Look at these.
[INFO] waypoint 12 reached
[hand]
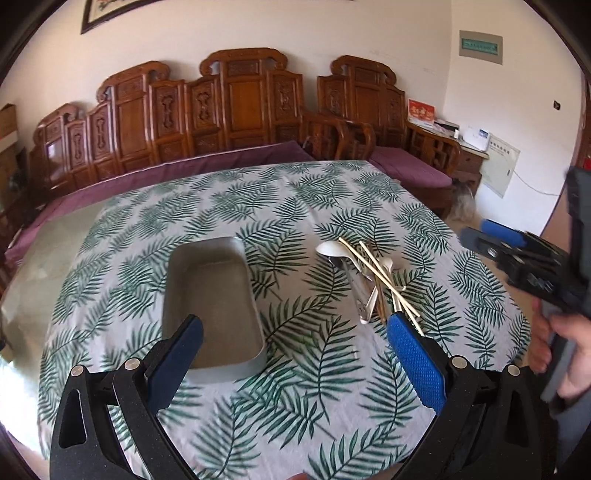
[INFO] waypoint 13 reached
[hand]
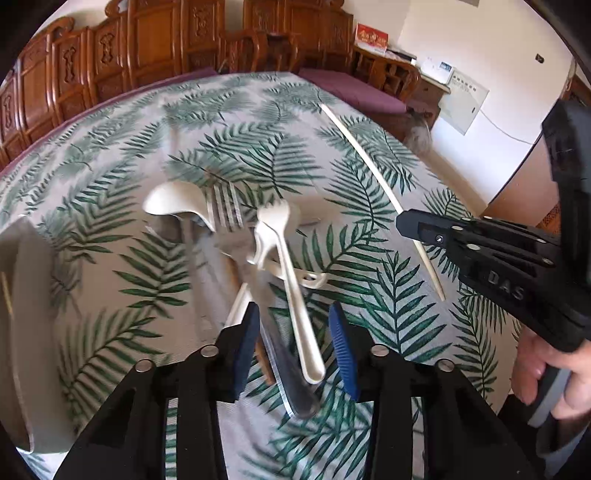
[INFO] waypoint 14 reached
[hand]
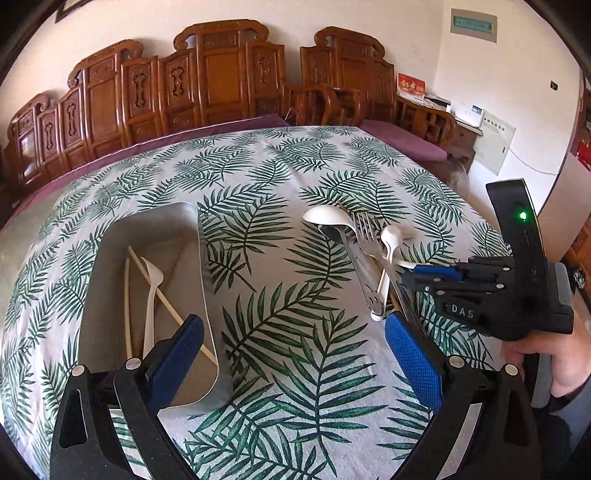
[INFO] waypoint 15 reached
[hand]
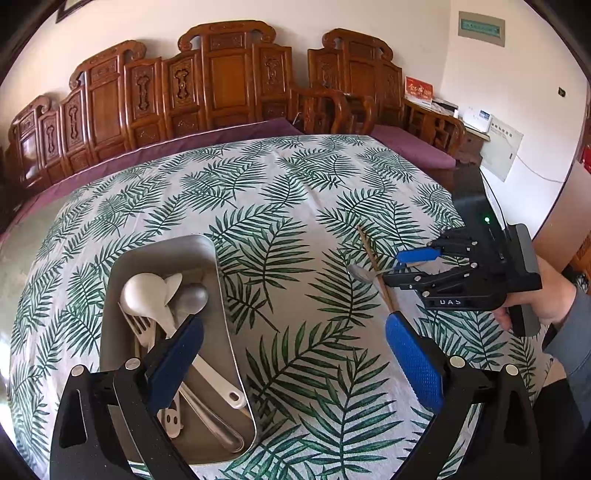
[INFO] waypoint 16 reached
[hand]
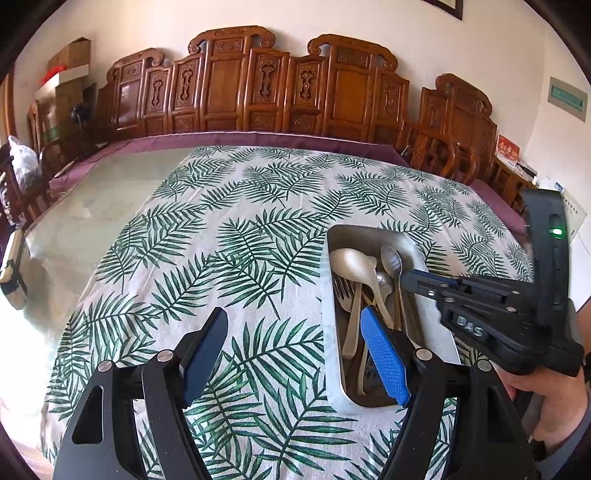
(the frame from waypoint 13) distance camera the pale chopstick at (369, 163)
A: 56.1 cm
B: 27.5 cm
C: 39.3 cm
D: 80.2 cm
B
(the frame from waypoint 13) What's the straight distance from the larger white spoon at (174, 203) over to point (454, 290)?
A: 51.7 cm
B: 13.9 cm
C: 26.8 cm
C
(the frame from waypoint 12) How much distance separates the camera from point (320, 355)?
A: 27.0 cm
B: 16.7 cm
A
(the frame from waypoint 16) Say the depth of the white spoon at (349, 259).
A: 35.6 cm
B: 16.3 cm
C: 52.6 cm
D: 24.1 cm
D
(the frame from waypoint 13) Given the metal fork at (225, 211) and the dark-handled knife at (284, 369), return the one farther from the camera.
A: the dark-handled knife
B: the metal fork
B
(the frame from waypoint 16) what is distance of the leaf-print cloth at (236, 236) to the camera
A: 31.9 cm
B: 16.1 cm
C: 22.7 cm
A
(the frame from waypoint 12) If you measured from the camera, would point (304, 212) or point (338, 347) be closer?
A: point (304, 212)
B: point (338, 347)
B
